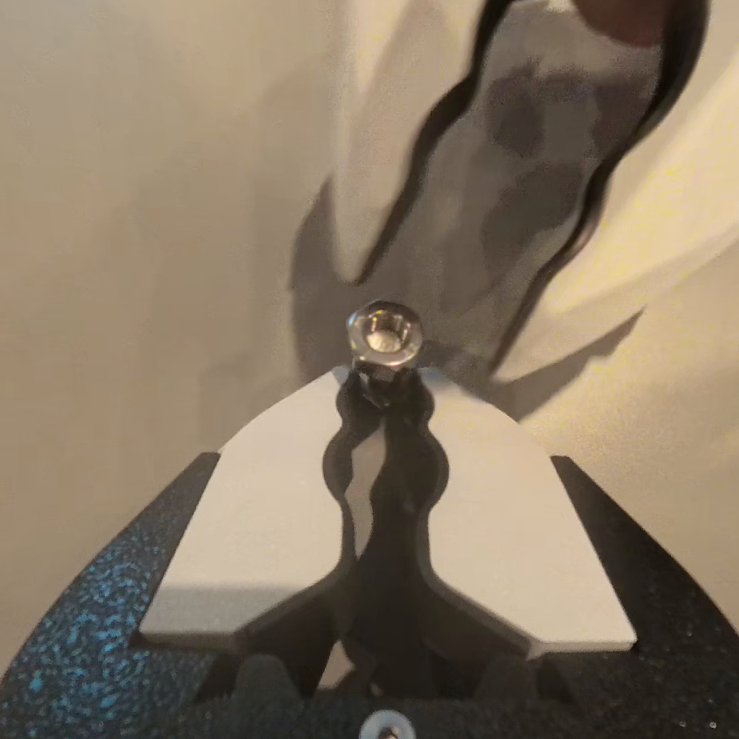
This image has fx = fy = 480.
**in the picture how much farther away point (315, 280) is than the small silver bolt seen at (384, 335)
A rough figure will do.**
5 centimeters

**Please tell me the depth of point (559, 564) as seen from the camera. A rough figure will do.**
7 centimeters

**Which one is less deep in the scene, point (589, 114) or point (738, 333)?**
Point (738, 333)

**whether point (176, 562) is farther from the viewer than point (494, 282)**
No

